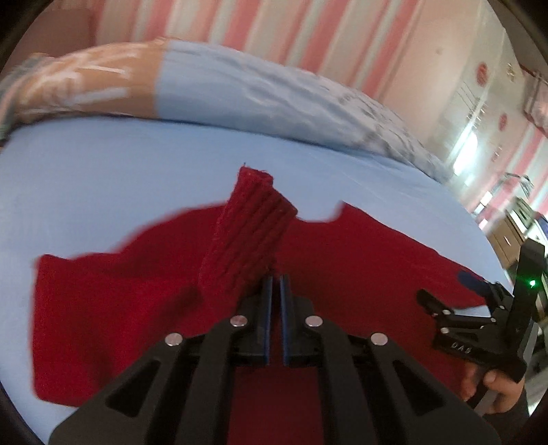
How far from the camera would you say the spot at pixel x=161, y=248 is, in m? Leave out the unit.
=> 0.187
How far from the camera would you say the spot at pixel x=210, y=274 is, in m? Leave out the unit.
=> 0.116
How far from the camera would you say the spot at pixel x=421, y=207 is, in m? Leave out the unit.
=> 0.492
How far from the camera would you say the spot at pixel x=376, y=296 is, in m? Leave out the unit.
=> 0.220
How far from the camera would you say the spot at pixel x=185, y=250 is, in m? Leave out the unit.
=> 0.194
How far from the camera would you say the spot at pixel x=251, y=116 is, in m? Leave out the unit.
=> 0.418
